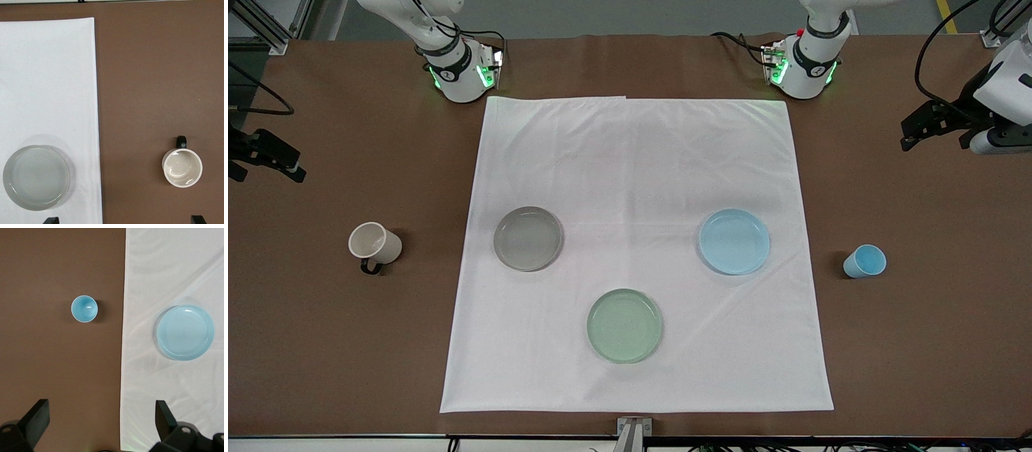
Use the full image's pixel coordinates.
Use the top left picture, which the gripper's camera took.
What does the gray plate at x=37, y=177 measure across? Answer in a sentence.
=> In reality, the gray plate at x=37, y=177 is 18.6 centimetres wide.
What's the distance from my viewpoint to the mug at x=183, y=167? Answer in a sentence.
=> The depth at the mug at x=183, y=167 is 62.0 centimetres.
